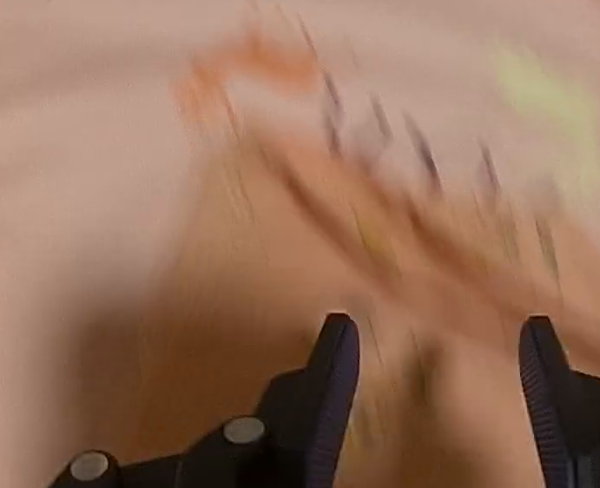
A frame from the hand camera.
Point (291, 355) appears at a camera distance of 17 cm.
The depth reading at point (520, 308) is 19 cm.
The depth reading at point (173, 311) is 17 cm.
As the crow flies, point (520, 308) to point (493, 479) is 7 cm.
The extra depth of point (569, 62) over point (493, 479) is 11 cm.
